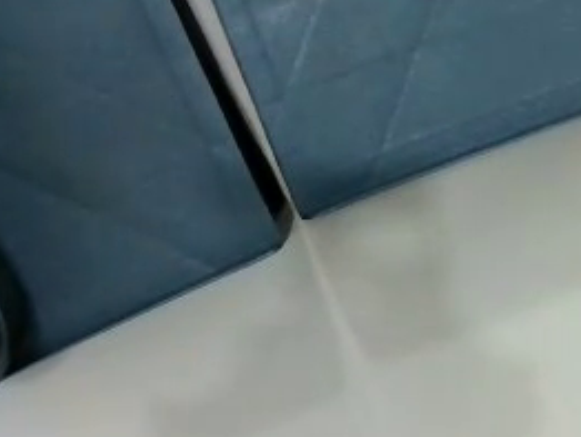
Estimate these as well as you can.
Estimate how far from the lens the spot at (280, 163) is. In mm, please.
About 279 millimeters.
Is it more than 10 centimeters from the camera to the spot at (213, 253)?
Yes.
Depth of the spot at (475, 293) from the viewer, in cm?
About 33.3 centimeters.
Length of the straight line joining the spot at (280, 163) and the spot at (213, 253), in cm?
About 3.9 centimeters.
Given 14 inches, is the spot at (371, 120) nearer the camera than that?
Yes.
